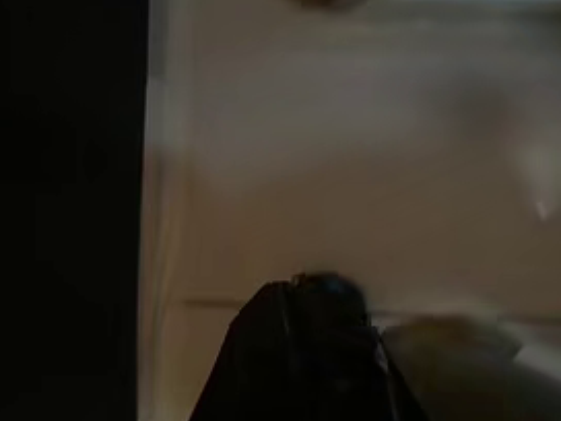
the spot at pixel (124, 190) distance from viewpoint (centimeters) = 64.8
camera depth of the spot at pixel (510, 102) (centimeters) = 65.5
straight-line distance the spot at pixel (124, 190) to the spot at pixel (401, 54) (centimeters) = 23.6
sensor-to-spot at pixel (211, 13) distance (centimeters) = 63.5
